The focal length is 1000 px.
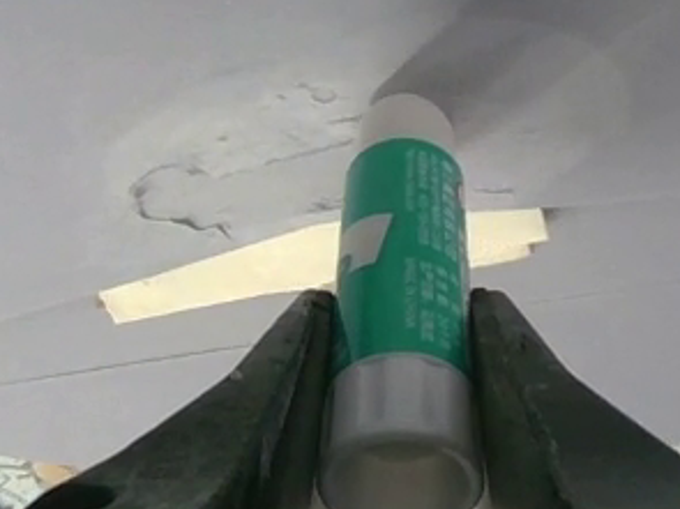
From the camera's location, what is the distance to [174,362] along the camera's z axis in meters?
0.228

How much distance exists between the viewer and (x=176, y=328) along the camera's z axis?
222 mm

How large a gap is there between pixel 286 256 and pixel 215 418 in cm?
11.1

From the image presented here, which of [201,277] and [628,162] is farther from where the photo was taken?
[201,277]

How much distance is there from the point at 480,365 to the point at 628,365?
8.9 centimetres

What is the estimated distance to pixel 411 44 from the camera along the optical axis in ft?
0.570

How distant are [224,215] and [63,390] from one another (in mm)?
68

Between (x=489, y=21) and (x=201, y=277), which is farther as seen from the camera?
(x=201, y=277)

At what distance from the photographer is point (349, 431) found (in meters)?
0.114

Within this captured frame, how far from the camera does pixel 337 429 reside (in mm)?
116

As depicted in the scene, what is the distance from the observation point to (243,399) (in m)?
0.099

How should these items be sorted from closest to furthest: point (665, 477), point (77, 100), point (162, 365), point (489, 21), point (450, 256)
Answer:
1. point (665, 477)
2. point (450, 256)
3. point (489, 21)
4. point (77, 100)
5. point (162, 365)

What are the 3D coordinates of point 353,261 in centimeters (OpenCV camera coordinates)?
(0.2, 0.1, 13.9)

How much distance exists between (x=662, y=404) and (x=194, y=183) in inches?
4.18

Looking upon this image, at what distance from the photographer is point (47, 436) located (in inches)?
9.86

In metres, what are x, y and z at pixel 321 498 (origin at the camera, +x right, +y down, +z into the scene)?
(-0.002, 0.028, 0.119)

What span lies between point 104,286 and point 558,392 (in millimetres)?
141

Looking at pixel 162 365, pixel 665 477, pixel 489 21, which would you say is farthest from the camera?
pixel 162 365

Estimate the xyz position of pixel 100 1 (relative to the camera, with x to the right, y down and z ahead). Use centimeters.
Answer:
(-4.4, -4.6, 18.2)

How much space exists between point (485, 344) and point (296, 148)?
0.275 ft

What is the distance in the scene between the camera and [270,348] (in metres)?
0.116

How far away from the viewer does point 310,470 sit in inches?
4.39
